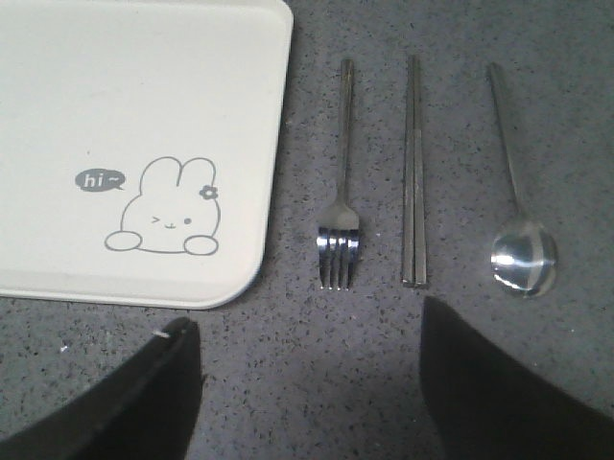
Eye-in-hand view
Would swinging the camera left bring the white plate at (154, 95) closer to the middle of the image?
[1] yes
[2] no
[1]
After turning this image 90 degrees to the left, is the white plate at (154, 95) in the top or bottom half?
[1] bottom
[2] top
[1]
